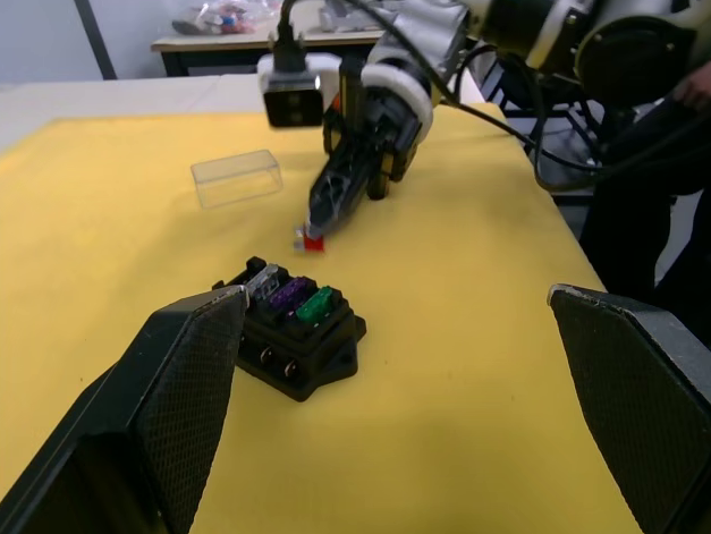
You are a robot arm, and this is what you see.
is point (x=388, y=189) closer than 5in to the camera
No

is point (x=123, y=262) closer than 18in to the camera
Yes

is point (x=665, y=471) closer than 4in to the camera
Yes

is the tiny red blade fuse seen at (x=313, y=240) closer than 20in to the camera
Yes

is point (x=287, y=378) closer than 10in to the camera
Yes

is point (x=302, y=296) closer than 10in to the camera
Yes

